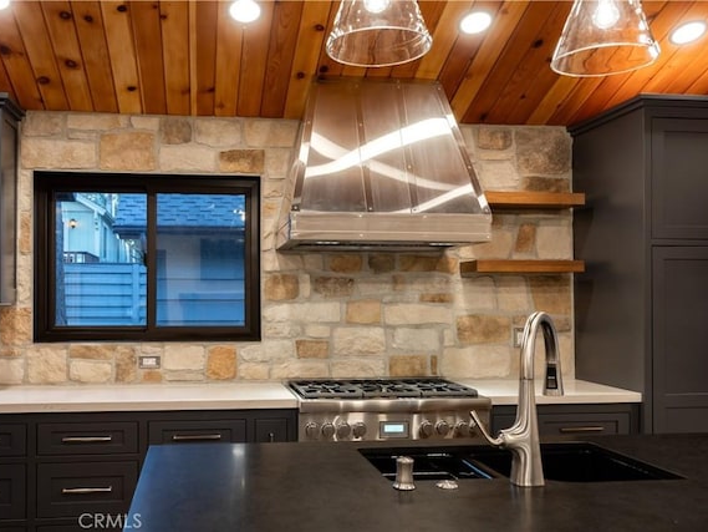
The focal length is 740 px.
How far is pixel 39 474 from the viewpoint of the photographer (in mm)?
3222

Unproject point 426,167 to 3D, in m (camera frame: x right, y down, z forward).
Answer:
(0.35, -0.47, 3.57)

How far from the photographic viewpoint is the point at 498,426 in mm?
3512

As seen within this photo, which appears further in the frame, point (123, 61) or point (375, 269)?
point (375, 269)

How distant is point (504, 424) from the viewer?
139 inches

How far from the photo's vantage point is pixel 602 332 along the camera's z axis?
395 centimetres

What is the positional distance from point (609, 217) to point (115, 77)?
8.50 ft

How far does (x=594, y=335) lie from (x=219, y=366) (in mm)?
2022

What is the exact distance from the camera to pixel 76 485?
3247mm

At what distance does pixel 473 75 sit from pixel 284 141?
3.45 feet

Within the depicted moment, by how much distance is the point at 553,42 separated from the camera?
3.52 meters

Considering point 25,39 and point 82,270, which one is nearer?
point 25,39

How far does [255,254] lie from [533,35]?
1.80 meters

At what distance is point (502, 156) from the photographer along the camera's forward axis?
4.22 metres

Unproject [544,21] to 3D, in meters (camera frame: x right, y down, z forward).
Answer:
(0.86, -1.10, 3.37)

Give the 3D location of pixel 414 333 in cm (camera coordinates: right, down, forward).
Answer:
(34, 37, 410)

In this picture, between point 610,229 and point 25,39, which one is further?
point 610,229

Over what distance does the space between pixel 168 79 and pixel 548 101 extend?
77.7 inches

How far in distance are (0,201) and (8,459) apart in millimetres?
1172

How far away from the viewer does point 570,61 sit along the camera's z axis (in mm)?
2006

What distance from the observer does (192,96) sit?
12.3 feet
